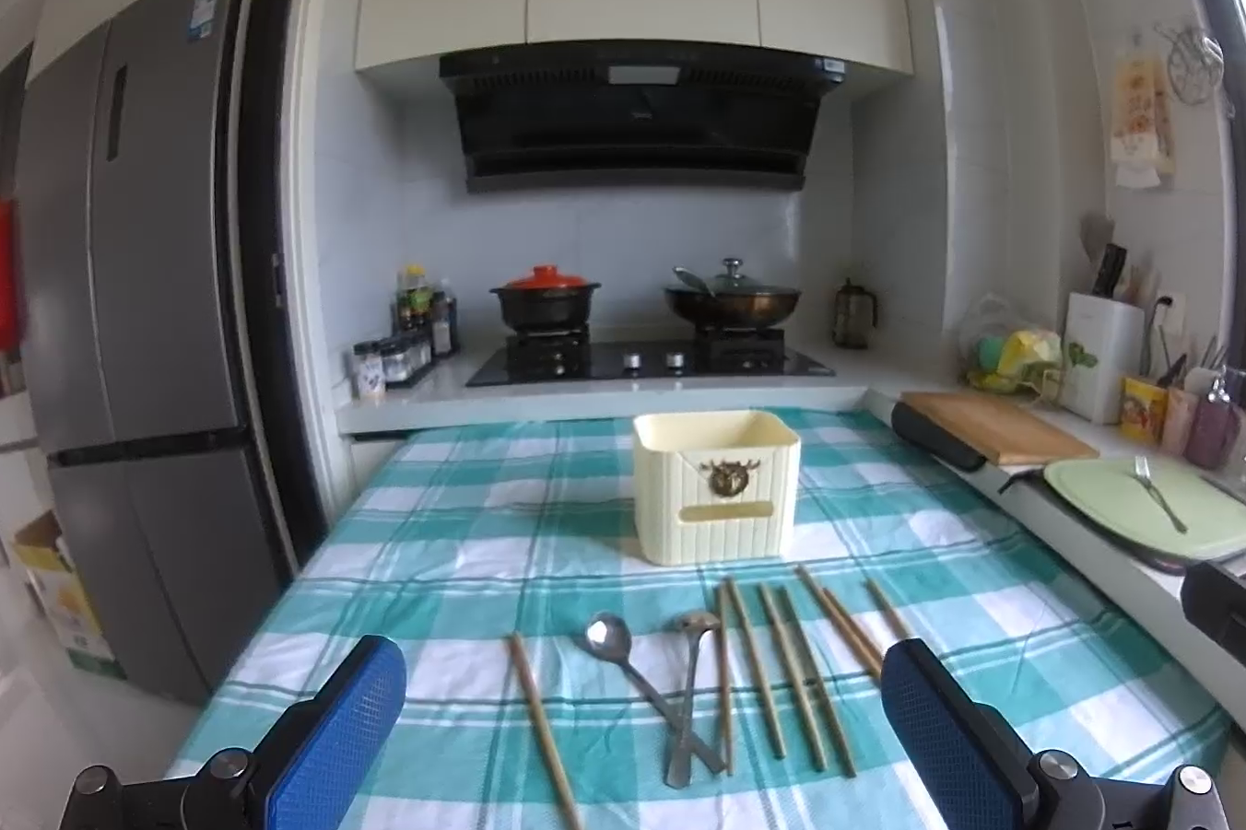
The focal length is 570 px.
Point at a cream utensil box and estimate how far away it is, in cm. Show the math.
Location: (713, 474)
Edge pixels: (635, 490), (796, 485)
Apparent size = sqrt((796 - 635)^2 + (490 - 485)^2) = 161 px
Actual size ≈ 16.2 cm
Distance from the camera = focal length * actual size / apparent size = 570 * 16.2 / 161 = 57.4 cm
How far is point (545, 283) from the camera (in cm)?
116.7
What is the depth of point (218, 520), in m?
0.966
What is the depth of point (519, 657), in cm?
44.2
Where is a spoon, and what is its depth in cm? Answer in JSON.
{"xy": [605, 637], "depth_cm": 44.9}
